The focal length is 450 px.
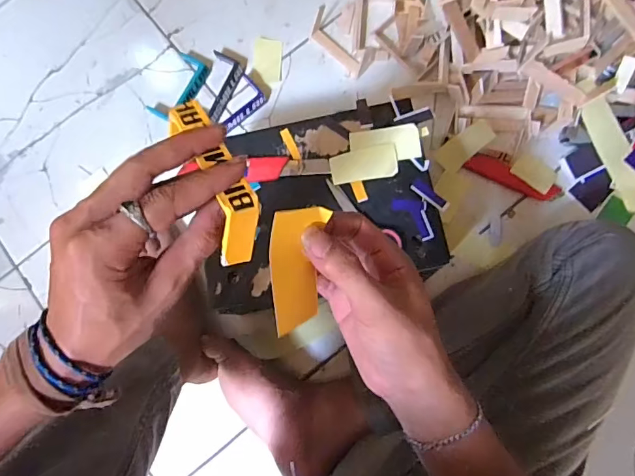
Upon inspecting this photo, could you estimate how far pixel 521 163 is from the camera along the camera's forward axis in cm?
63.5

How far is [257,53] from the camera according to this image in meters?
0.699

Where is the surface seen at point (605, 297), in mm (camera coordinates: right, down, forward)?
(305, 63, 473)

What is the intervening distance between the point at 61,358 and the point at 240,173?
144 mm

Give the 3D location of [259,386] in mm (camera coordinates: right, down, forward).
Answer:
(-72, 184, 553)

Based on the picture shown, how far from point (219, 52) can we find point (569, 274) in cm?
57.8

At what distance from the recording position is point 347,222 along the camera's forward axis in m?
0.291

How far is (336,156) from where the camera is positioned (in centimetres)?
52.5

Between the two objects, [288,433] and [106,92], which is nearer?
[288,433]

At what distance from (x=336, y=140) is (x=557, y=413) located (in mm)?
380

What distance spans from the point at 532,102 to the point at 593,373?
0.362 m

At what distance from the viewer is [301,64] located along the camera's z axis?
0.690 m

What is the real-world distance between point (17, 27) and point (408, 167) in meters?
0.694

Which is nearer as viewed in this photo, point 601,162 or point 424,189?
point 424,189

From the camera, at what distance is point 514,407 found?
0.482 m

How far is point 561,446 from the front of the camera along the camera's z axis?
46.2cm

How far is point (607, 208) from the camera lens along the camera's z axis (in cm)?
62.9

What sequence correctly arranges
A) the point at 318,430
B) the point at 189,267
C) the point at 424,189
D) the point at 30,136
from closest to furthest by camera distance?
the point at 189,267 < the point at 424,189 < the point at 318,430 < the point at 30,136

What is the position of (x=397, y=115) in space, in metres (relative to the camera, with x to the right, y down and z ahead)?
(0.095, -0.145, 0.530)

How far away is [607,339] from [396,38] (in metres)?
0.511

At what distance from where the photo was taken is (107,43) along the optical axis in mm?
721

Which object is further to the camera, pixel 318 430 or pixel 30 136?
pixel 30 136

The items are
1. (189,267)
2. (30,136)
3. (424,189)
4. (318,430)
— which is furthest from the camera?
(30,136)
